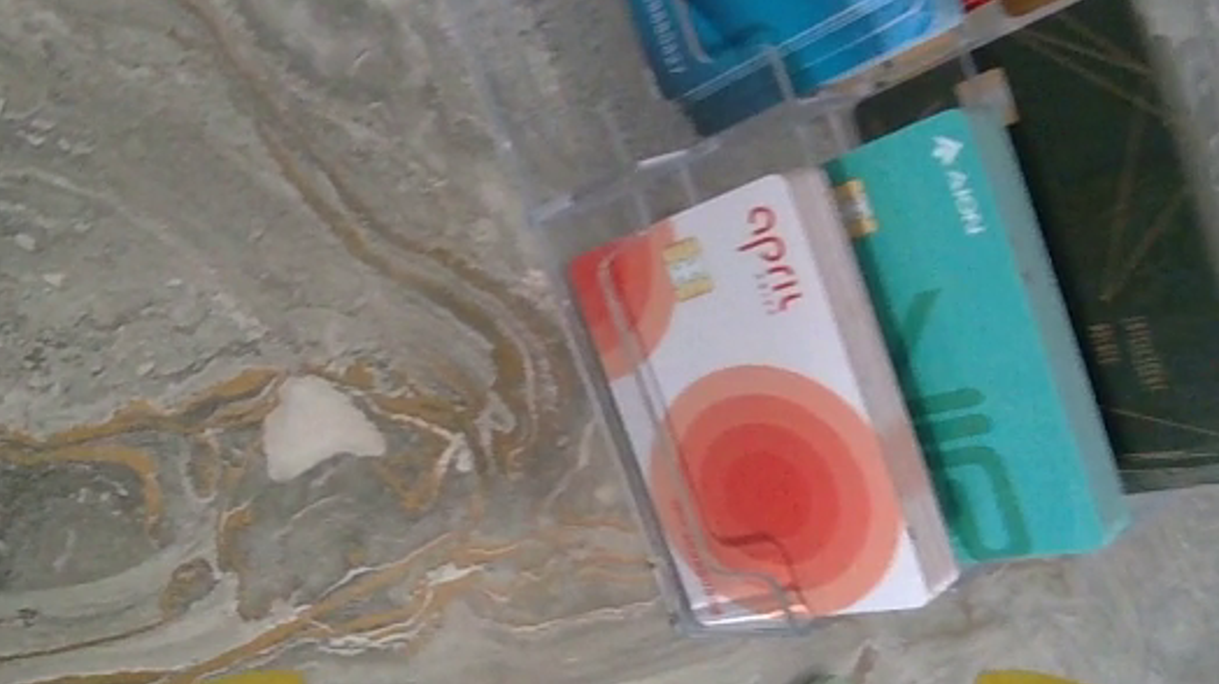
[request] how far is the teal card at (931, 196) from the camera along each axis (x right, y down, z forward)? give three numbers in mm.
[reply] (55, -33, 164)
